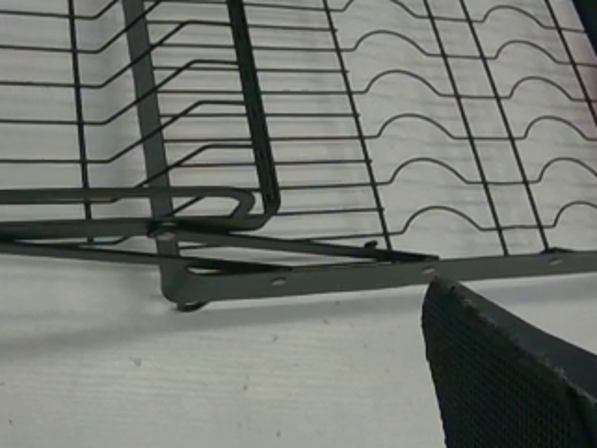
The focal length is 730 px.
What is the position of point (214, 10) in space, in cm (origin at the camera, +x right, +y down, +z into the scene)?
(-5.9, -15.0, 50.3)

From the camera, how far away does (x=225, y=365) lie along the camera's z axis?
0.427m

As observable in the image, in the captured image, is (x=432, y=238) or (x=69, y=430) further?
(x=432, y=238)

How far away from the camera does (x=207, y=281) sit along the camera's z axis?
0.381 metres

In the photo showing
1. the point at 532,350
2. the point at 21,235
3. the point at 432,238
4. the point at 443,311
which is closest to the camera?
the point at 532,350

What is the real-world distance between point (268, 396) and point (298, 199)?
0.410ft

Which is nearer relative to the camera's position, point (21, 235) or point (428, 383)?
point (21, 235)

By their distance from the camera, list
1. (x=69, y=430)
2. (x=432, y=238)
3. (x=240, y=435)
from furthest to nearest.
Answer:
(x=432, y=238) > (x=240, y=435) > (x=69, y=430)

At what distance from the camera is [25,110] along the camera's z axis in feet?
1.427

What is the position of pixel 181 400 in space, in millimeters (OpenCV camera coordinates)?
(-67, 100, 409)

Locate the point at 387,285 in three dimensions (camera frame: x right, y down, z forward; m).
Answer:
(0.054, 0.038, 0.457)

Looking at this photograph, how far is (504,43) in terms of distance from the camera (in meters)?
0.594

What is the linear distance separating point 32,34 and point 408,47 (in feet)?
0.899

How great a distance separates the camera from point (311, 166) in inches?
19.00

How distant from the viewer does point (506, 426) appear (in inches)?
4.32

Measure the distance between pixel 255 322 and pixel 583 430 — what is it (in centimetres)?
36.4

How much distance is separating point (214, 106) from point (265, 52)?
6.0 centimetres

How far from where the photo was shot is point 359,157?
50.0 cm

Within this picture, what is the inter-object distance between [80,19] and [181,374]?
0.243 m

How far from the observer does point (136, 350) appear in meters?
0.410

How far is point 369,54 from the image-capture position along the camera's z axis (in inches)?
21.18

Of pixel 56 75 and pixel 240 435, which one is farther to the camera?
pixel 56 75

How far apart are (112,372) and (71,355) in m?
0.025
